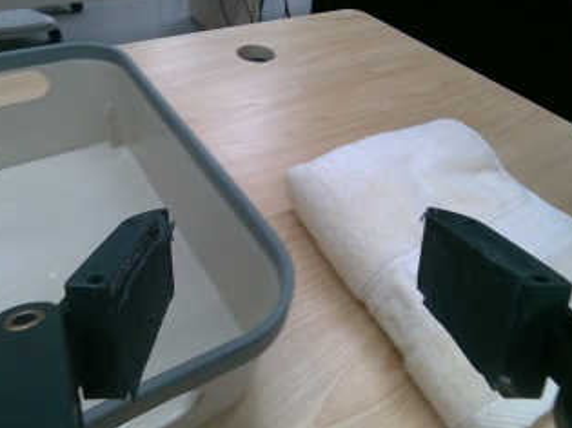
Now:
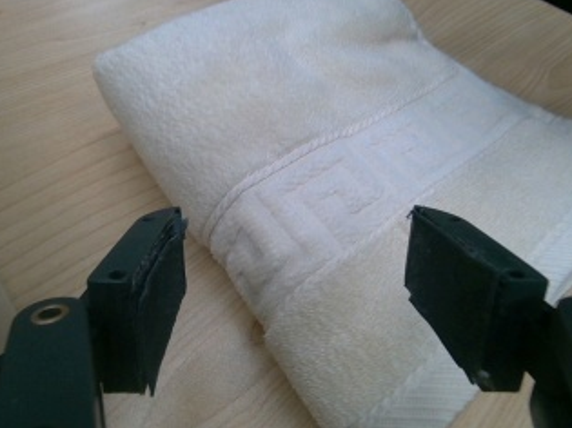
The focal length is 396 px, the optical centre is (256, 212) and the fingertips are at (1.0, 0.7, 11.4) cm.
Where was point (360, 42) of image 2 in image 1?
[461, 173]
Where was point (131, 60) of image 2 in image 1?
[317, 175]
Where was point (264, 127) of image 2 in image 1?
[407, 228]
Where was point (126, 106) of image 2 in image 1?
[312, 203]
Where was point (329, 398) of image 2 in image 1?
[455, 398]
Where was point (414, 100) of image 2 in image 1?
[500, 216]
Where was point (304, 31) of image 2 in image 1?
[424, 163]
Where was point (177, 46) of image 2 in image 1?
[347, 169]
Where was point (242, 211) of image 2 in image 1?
[396, 278]
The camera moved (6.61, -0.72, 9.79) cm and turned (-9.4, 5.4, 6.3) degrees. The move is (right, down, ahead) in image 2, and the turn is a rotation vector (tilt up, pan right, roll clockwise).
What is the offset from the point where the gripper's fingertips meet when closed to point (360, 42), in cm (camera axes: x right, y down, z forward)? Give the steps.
In image 1: (461, 173)
Lens distortion: small
With the camera's turn undone = (461, 173) rotated by (9.4, -5.4, -6.3) degrees = (413, 89)
Shift in x = 413 - 360 = 53 px
Pixels from centre = 413 - 256 = 157 px
Depth = (focal length * move right - pixels from centre * move ahead) / shift = (396 * 6.61 - 157 * 9.79) / 53 = (2617.56 - 1537.03) / 53 = 1080.53 / 53 = 20.4 cm
Right of the camera = (x - centre x) * depth / focal length = (360 - 256) * 20.4 / 396 = 5.4 cm
Down from the camera = (y - centre y) * depth / focal length = (42 - 212) * 20.4 / 396 = -8.8 cm
Offset = (right, down, depth) - fingertips = (5.4, -8.8, 20.4) - (1.0, 0.7, 11.4) = (4.4, -9.5, 9.0) cm
Between the fingers? no
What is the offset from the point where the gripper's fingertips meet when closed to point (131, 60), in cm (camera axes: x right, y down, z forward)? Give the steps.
In image 1: (317, 175)
Lens distortion: small
With the camera's turn undone = (317, 175) rotated by (9.4, -5.4, -6.3) degrees = (272, 104)
Shift in x = 272 - 131 = 141 px
Pixels from centre = 272 - 256 = 16 px
Depth = (focal length * move right - pixels from centre * move ahead) / shift = (396 * 6.61 - 16 * 9.79) / 141 = (2617.56 - 156.64) / 141 = 2460.92 / 141 = 17.5 cm
Right of the camera = (x - centre x) * depth / focal length = (131 - 256) * 17.5 / 396 = -5.5 cm
Down from the camera = (y - centre y) * depth / focal length = (60 - 212) * 17.5 / 396 = -6.7 cm
Offset = (right, down, depth) - fingertips = (-5.5, -6.7, 17.5) - (1.0, 0.7, 11.4) = (-6.5, -7.4, 6.1) cm
Between the fingers? no
